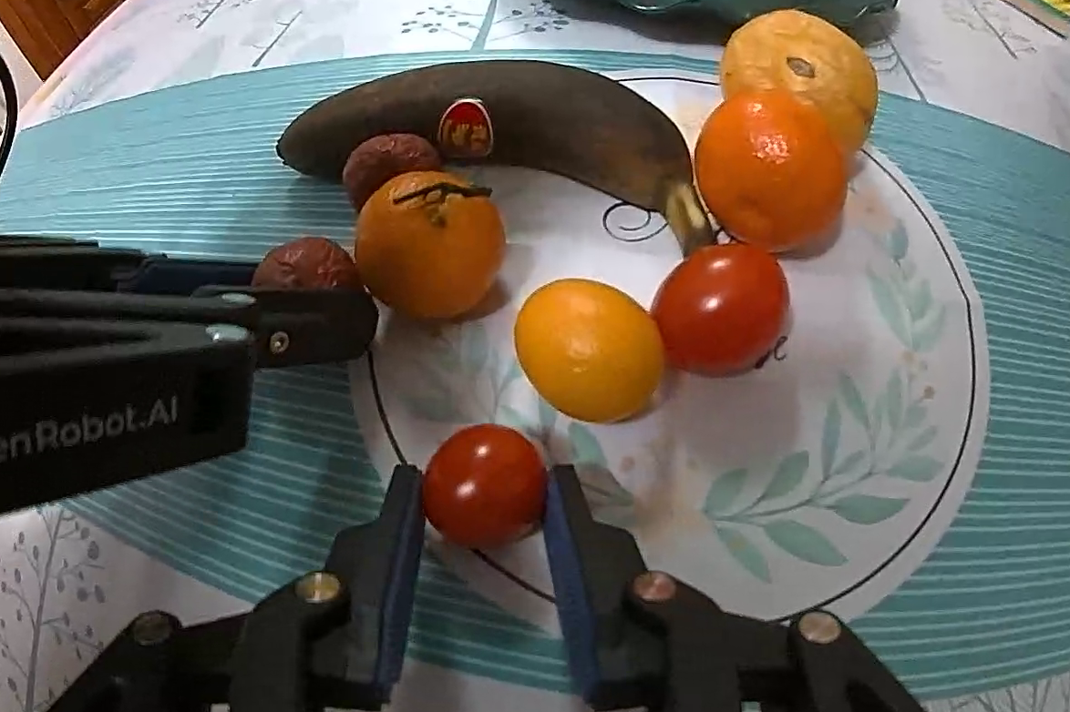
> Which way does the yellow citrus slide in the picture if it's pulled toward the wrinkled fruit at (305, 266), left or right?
left
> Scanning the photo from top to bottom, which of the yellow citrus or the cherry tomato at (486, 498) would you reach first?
the yellow citrus
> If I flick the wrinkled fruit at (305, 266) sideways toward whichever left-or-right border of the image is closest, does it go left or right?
left
